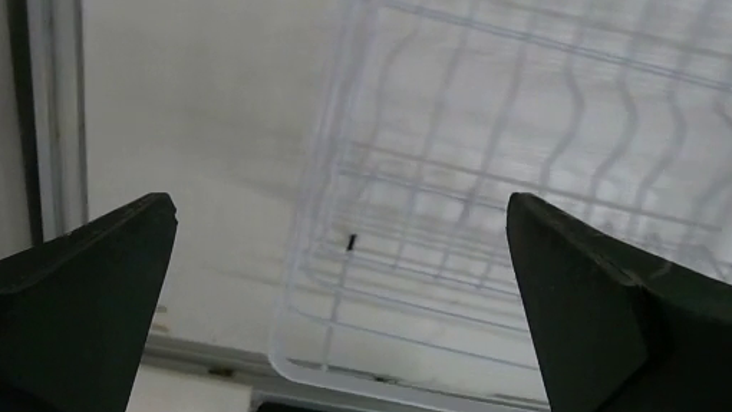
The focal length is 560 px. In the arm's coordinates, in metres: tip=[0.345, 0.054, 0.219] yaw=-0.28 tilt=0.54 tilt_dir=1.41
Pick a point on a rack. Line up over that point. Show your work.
Rack: pixel (576, 26)
Going straight down, the gripper lands at: (373, 51)
Error right in the picture ≈ 0.120 m
Error up in the picture ≈ 0.016 m
Picture right, in the arm's axes = (cos(yaw), sin(yaw)) = (cos(-0.28), sin(-0.28)) = (0.961, -0.276)
Picture up, in the arm's axes = (-sin(yaw), cos(yaw)) = (0.276, 0.961)
Move = error right × picture right + error up × picture up = 0.120 × (0.961, -0.276) + 0.016 × (0.276, 0.961) = (0.120, -0.018) m
New position = tip + move = (0.345, 0.054) + (0.120, -0.018) = (0.465, 0.036) m
Distance to move = √(0.120² + (-0.018)²) = 0.121 m
Lined up to begin with (within 0.02 m)? 0.121 ≥ 0.02, so no
